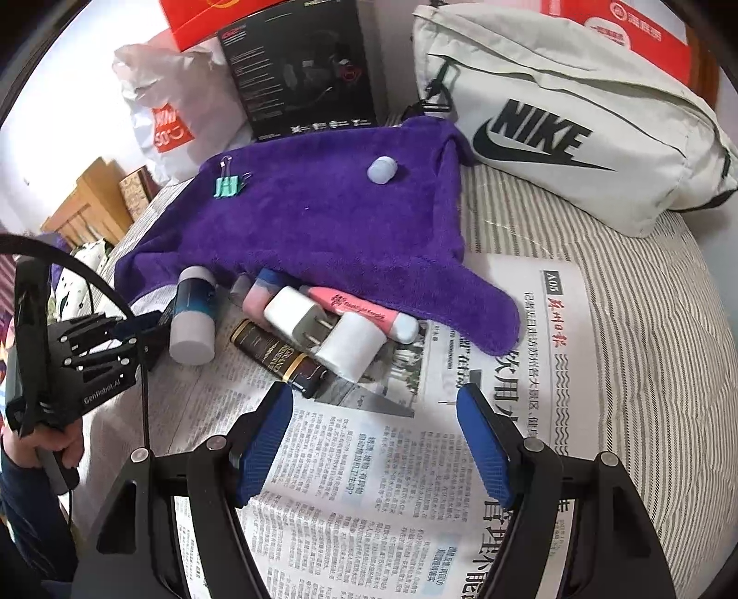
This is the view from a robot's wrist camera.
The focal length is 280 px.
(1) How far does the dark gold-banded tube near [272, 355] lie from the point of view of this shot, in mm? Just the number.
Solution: 172
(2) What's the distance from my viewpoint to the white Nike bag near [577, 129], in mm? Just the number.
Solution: 156
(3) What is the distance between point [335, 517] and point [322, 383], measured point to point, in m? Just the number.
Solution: 0.081
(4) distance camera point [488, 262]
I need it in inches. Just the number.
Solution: 7.6
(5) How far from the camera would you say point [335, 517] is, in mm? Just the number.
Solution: 118
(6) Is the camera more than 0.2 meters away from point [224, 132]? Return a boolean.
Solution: True
